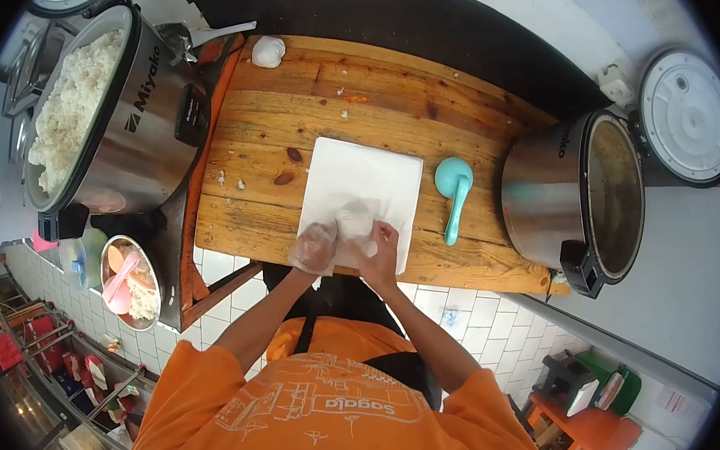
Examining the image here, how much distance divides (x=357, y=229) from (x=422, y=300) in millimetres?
1064

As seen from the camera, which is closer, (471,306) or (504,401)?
(504,401)

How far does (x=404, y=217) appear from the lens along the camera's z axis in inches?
23.71

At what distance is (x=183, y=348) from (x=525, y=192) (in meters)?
0.687

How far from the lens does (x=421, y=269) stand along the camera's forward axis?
2.010 ft

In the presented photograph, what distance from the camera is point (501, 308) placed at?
56.43 inches

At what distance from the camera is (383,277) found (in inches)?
18.48

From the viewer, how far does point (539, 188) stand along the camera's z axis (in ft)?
1.383

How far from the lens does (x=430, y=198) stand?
61.5 centimetres

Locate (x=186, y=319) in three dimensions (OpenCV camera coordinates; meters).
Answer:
(-0.442, 0.240, 0.518)

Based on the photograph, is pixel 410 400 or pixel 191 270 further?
pixel 191 270

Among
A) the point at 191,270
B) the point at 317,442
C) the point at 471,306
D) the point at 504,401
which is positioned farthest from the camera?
the point at 471,306

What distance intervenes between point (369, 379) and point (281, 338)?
0.849ft

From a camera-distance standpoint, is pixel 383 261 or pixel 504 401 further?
pixel 383 261

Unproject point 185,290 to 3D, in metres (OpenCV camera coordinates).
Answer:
(-0.425, 0.158, 0.509)

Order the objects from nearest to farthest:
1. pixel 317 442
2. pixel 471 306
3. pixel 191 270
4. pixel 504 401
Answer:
pixel 317 442 < pixel 504 401 < pixel 191 270 < pixel 471 306

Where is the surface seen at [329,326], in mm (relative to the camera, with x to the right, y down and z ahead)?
(-66, 220, 528)

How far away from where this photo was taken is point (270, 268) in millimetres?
1085

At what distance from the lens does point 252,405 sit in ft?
0.809

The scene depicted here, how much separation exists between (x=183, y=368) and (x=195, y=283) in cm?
36.8

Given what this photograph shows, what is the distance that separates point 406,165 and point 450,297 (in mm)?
1071

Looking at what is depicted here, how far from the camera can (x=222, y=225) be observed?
21.40 inches

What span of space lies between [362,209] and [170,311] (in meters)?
0.523
